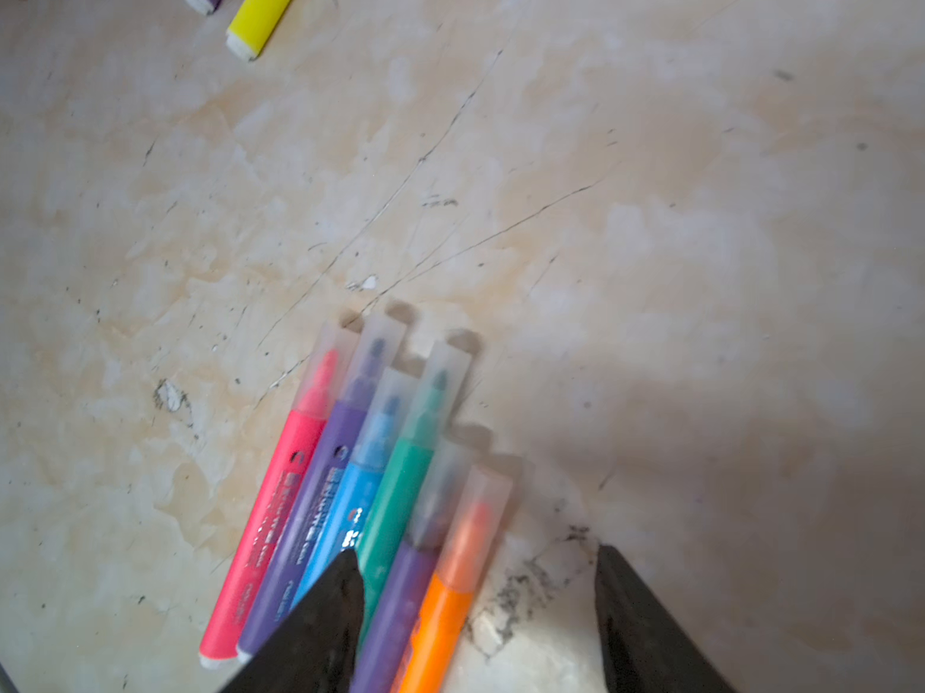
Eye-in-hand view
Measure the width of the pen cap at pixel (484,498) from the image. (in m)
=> About 0.015 meters
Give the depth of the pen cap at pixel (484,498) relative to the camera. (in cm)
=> About 14.1 centimeters
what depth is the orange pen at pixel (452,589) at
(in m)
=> About 0.133 meters
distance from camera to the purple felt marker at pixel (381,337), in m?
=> About 0.160 meters
